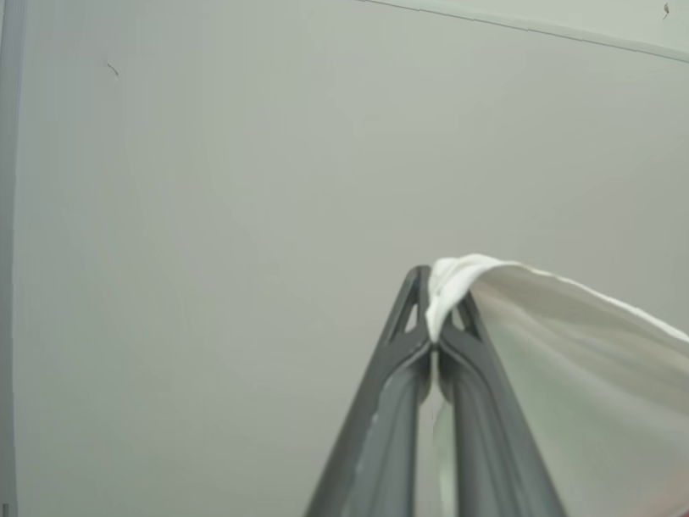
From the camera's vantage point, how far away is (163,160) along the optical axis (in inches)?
22.17

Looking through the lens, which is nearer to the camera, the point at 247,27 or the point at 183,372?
the point at 247,27

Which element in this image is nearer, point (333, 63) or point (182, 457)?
point (333, 63)

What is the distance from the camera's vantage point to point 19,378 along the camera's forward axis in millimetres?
600

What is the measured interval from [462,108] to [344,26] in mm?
190

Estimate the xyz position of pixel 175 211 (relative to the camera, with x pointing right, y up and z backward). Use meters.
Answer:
(-0.213, 0.061, -0.571)

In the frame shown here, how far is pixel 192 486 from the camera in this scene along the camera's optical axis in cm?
61.9

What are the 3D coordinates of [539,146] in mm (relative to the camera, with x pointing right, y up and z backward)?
(287, 168, -571)

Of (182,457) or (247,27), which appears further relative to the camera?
(182,457)

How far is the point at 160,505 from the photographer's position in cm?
62.2

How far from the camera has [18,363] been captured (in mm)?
597

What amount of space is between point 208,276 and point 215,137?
180 millimetres

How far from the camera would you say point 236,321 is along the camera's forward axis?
0.589m

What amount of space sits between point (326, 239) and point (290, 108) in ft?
0.586

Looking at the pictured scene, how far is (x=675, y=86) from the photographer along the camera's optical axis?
1.855 ft

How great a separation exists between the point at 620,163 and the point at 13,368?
0.902m

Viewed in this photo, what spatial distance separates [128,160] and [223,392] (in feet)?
1.074

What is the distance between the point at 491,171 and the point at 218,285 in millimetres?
410

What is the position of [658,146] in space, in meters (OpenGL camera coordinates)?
(0.497, 0.181, -0.577)

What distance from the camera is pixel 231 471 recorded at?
0.618m

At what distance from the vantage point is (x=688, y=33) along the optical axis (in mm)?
559
